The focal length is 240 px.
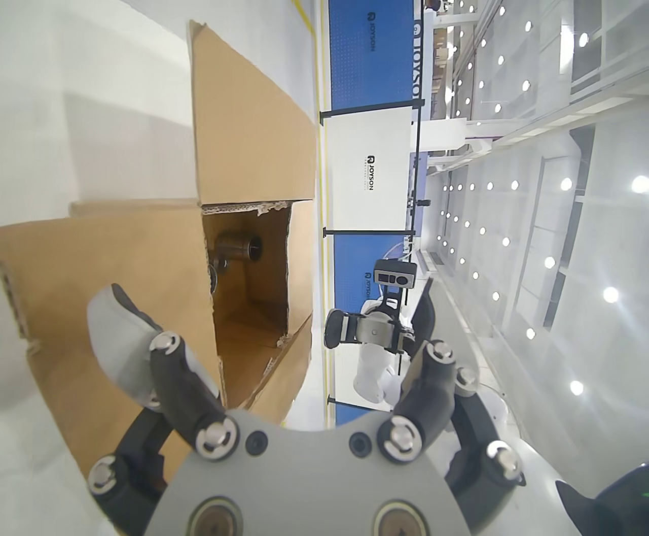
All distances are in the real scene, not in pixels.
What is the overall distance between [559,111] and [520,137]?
1.065 m

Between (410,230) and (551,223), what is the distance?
11.018ft

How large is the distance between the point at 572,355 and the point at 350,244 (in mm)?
4099

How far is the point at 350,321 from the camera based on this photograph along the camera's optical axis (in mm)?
379

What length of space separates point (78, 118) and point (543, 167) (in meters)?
6.386

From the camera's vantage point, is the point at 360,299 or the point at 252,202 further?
the point at 360,299

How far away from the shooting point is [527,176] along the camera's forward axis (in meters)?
4.639

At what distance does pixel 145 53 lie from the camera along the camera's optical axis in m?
0.269

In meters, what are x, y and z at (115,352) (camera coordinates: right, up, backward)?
(-0.065, -0.027, -0.078)

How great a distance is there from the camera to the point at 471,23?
4968 mm

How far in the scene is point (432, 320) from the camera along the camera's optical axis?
3.97 inches

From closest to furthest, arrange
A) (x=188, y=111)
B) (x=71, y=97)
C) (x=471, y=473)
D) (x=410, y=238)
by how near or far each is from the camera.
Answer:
(x=471, y=473) → (x=71, y=97) → (x=188, y=111) → (x=410, y=238)

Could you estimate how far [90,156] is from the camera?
229 millimetres

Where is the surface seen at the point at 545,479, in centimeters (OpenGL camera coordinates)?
(35.3, -31.1, -31.9)

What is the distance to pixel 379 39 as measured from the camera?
242.6 cm

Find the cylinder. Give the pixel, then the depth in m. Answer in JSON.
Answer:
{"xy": [238, 246], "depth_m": 0.414}

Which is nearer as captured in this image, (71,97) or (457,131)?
(71,97)

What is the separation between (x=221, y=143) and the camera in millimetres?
175
